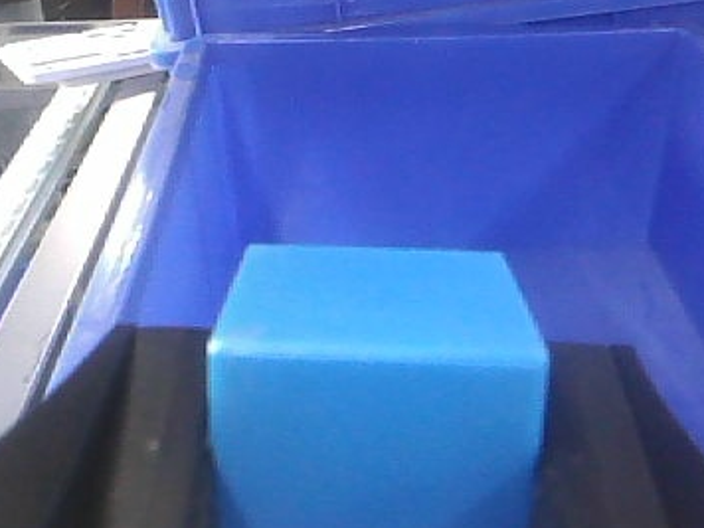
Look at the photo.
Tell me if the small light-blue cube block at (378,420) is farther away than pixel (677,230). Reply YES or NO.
NO
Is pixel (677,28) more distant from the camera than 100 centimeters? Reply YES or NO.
NO
